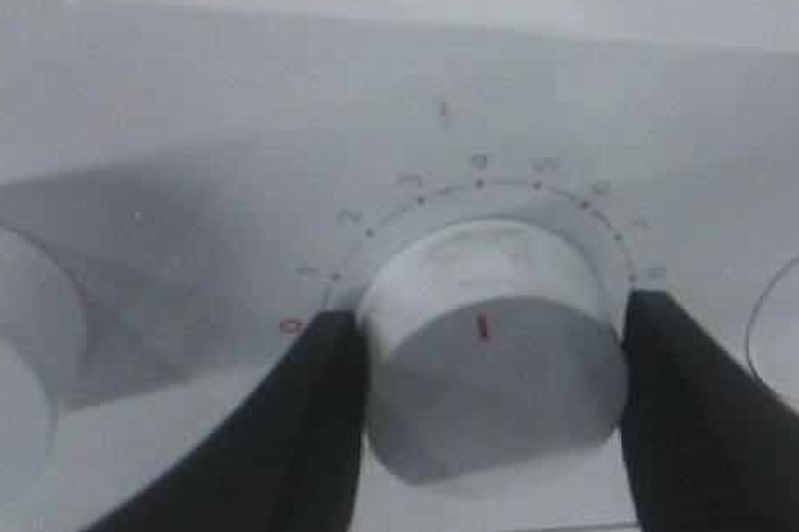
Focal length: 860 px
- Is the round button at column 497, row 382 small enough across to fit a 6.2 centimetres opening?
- Yes.
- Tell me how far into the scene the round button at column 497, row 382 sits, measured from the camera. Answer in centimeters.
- 11.1 centimetres.
